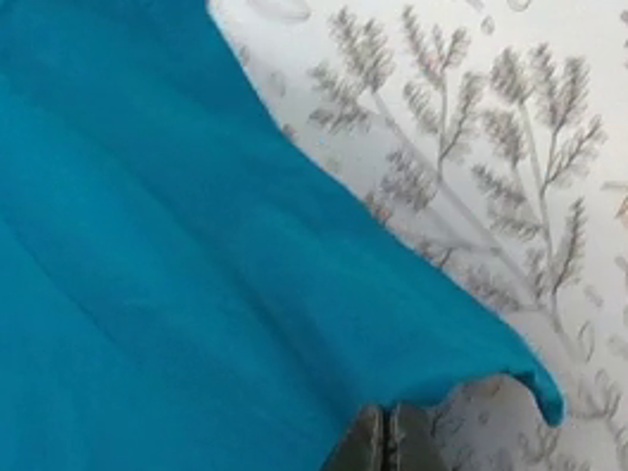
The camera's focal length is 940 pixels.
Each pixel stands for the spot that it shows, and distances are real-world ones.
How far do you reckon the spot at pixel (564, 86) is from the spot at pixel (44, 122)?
5.9 inches
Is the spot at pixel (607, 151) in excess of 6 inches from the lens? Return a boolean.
True
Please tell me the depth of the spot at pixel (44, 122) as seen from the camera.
10.8 inches
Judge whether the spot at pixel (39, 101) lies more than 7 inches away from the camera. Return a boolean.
True
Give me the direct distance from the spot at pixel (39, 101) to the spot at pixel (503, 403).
6.3 inches
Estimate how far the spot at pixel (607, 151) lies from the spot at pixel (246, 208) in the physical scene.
4.1 inches
